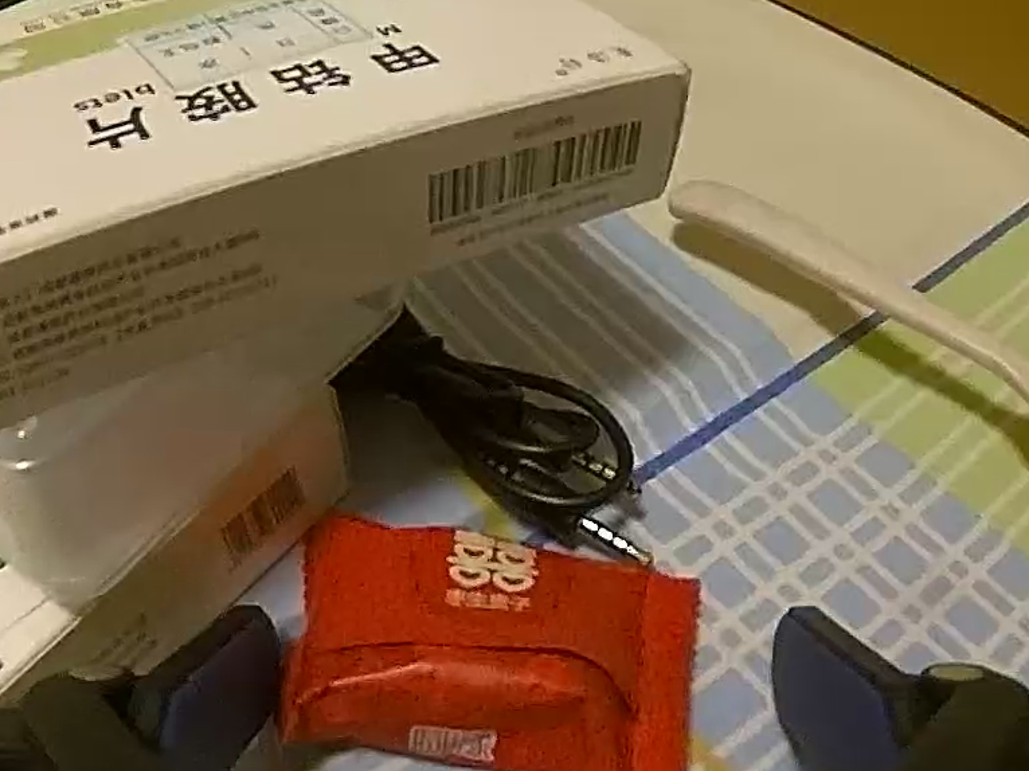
The maximum extent of the red snack packet is roughly six centimetres.
The physical width of the red snack packet comes out to four centimetres.
